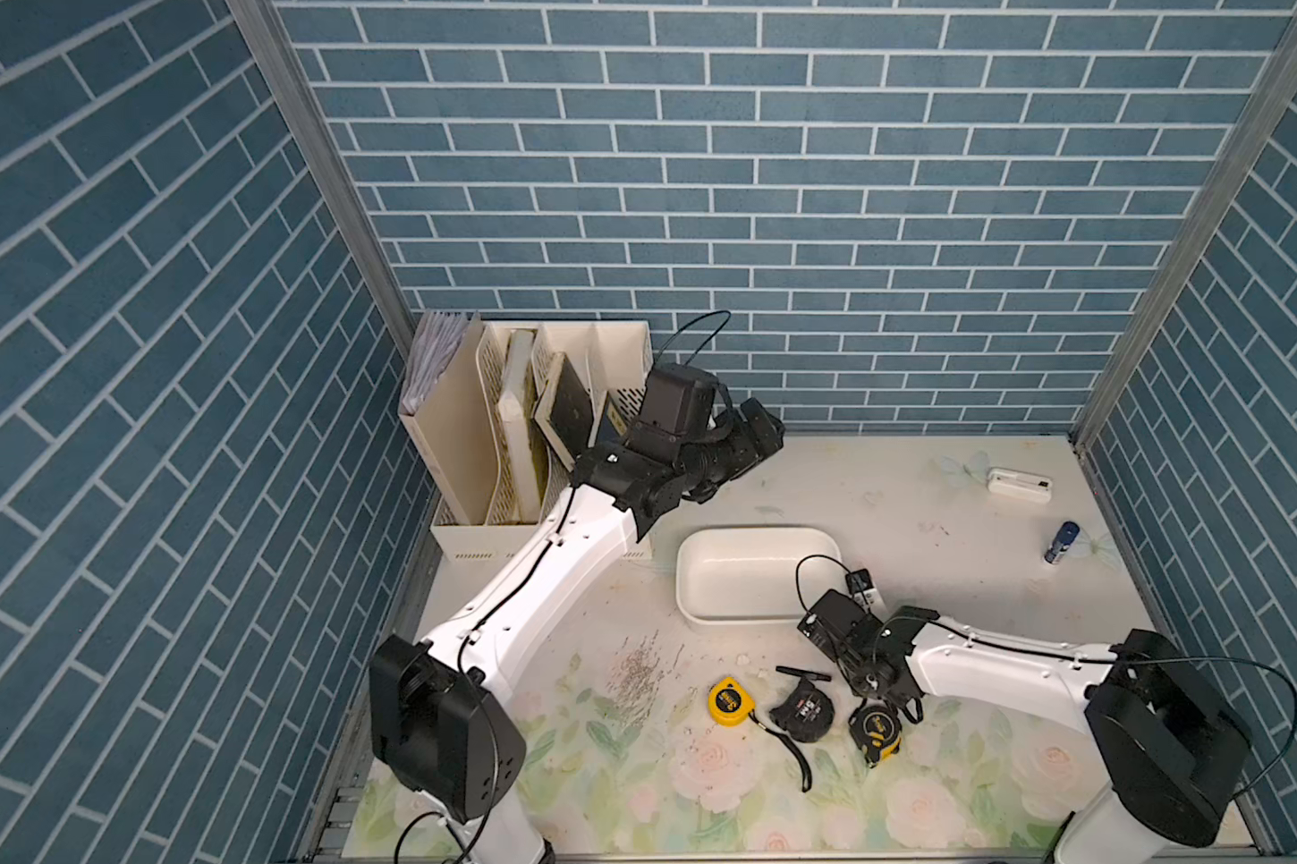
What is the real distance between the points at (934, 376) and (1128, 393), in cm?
33.5
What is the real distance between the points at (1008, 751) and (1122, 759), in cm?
44.1
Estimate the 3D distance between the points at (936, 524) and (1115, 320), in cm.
44.2
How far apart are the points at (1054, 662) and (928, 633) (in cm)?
13.0
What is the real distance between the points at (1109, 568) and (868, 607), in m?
0.503
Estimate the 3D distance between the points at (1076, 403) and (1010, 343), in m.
0.218
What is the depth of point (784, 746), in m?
0.872
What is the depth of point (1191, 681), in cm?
48.7
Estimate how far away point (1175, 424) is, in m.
1.021
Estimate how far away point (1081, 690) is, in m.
0.488
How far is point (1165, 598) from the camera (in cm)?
105.2
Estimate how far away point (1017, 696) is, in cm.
54.1
